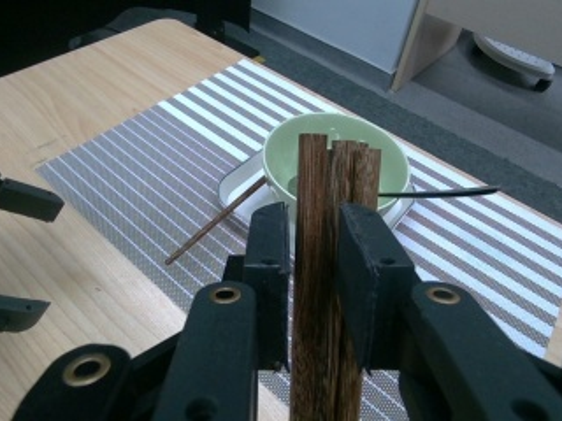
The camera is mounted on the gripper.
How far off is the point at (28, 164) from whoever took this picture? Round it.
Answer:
It's roughly 0.38 metres from the lens.
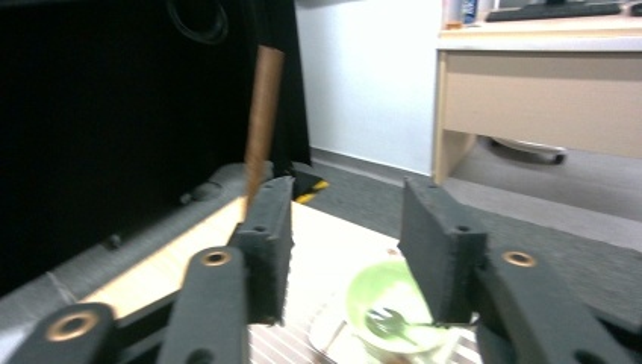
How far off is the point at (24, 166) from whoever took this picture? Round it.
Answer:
It's roughly 1.16 metres from the lens.
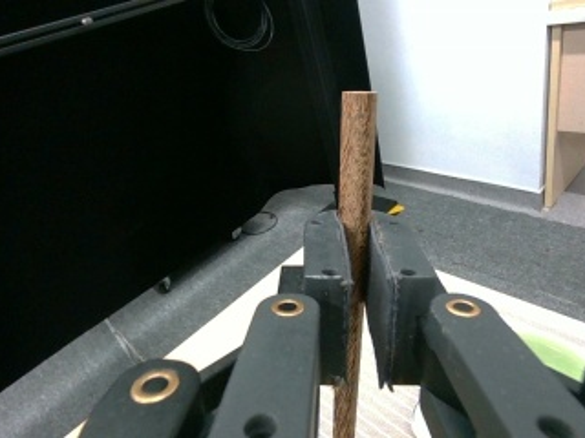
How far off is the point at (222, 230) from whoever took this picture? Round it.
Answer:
It's roughly 1.80 metres from the lens.
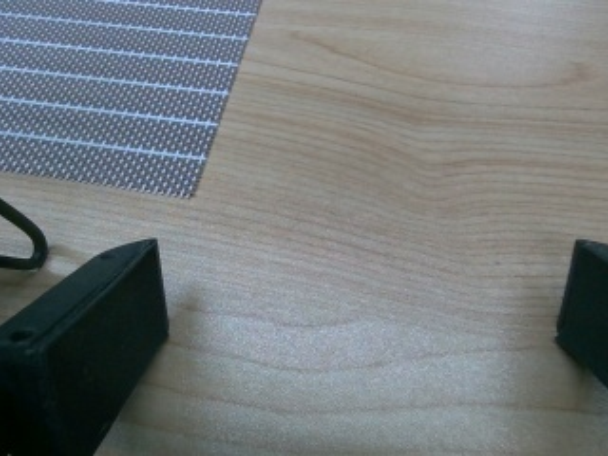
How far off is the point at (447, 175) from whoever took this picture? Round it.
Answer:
It's roughly 0.11 metres from the lens.
